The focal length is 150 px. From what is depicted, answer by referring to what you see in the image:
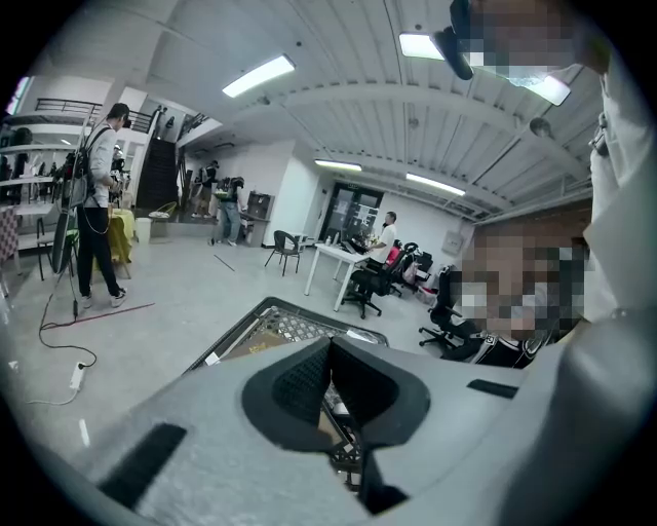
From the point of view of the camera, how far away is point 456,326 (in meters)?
1.460

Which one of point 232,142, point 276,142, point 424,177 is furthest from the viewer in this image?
point 232,142

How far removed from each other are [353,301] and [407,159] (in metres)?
3.010

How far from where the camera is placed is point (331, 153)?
11.384 feet

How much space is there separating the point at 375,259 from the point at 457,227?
11.010 feet

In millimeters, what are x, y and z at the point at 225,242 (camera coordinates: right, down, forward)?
(-2303, -414, 3067)

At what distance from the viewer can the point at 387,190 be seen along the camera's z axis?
162.72 inches

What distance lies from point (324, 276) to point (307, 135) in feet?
10.393

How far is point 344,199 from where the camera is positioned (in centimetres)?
465.6

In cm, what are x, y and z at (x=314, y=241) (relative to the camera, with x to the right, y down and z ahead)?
(-47.0, -66.0, 514.6)

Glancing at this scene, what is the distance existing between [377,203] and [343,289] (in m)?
3.426

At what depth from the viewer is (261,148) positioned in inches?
138.07

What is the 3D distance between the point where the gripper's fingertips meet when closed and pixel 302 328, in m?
0.558

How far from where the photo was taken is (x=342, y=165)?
3116mm

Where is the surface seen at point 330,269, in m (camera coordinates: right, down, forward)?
(0.033, 0.191, 3.596)

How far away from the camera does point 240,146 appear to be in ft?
12.412

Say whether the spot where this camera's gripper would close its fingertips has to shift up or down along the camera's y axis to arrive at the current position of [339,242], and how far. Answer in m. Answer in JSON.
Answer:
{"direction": "up", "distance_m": 0.343}

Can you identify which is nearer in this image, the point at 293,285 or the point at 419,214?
the point at 293,285

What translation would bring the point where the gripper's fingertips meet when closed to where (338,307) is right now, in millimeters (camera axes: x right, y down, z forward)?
(118, 551, 1858)

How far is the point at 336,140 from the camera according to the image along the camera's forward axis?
2842mm

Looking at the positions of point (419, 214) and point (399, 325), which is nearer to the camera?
point (399, 325)

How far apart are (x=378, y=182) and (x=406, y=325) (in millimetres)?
3913

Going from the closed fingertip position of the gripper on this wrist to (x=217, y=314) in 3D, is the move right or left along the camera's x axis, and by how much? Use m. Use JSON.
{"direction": "left", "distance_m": 1.053}

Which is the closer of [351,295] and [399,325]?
[399,325]

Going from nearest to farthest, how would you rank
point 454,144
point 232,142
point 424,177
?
point 454,144, point 424,177, point 232,142

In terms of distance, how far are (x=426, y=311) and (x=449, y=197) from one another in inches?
109.81

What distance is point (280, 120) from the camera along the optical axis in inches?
94.57
